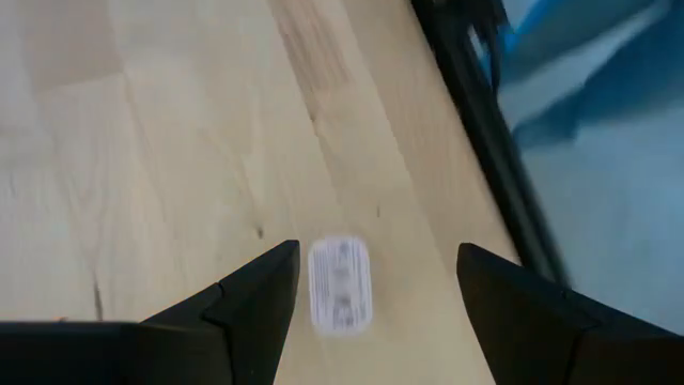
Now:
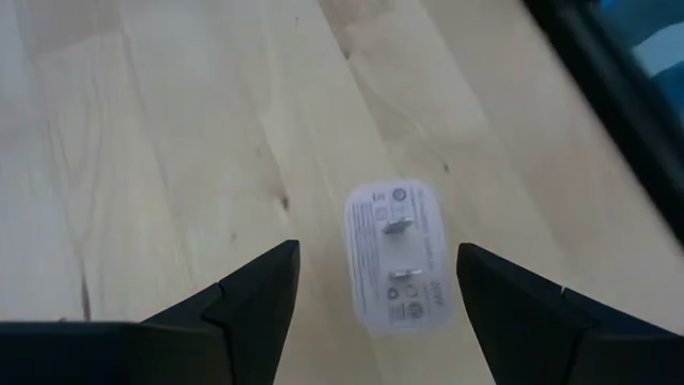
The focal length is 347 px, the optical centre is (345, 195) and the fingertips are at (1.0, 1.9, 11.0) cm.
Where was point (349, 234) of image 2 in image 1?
[310, 270]
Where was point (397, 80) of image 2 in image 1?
[349, 143]
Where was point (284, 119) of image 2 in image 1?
[262, 165]
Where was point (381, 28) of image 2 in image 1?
[341, 97]
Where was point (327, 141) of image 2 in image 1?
[294, 187]
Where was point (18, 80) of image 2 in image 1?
[23, 110]
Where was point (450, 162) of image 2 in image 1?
[381, 207]
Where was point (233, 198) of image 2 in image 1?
[219, 226]
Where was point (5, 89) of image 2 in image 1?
[11, 117]
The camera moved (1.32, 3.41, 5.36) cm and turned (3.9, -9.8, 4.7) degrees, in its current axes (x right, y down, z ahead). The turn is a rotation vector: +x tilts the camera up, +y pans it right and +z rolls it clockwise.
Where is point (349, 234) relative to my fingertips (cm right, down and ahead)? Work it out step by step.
Match in image 1: (310, 270)
Lens distortion: small
With the camera's turn undone = (310, 270) rotated by (-3.9, 9.8, -4.7) degrees = (377, 295)
Shift in y = 295 − 234 = 61 px
Pixels from centre = 295 − 195 = 100 px
Depth = (focal length × move down − pixels from centre × move ahead) ÷ shift = (347 × 3.41 − 100 × 5.36) ÷ 61 = (1183.27 − 536) ÷ 61 = 647.27 ÷ 61 = 10.6 cm
Right of the camera = (x − centre x) × depth ÷ focal length = (349 − 345) × 10.6 ÷ 347 = 0.1 cm
Down from the camera = (y − centre y) × depth ÷ focal length = (234 − 195) × 10.6 ÷ 347 = 1.2 cm
Offset = (right, down, depth) − fingertips = (0.1, 1.2, 10.6) − (1.0, 1.9, 11.0) = (-0.9, -0.7, -0.4) cm
Between the fingers? yes
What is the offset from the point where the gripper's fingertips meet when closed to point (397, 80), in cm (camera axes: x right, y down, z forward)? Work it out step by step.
Match in image 1: (349, 143)
Lens distortion: small
With the camera's turn undone = (349, 143) rotated by (-3.9, 9.8, -4.7) degrees = (405, 164)
Shift in y = 164 − 80 = 84 px
Pixels from centre = 164 − 195 = -31 px
Depth = (focal length × move down − pixels from centre × move ahead) ÷ shift = (347 × 3.41 − (-31) × 5.36) ÷ 84 = (1183.27 − (-166.16)) ÷ 84 = 1349.43 ÷ 84 = 16.1 cm
Right of the camera = (x − centre x) × depth ÷ focal length = (397 − 345) × 16.1 ÷ 347 = 2.4 cm
Down from the camera = (y − centre y) × depth ÷ focal length = (80 − 195) × 16.1 ÷ 347 = -5.3 cm
Offset = (right, down, depth) − fingertips = (2.4, -5.3, 16.1) − (1.0, 1.9, 11.0) = (1.4, -7.2, 5.1) cm
Between the fingers? no
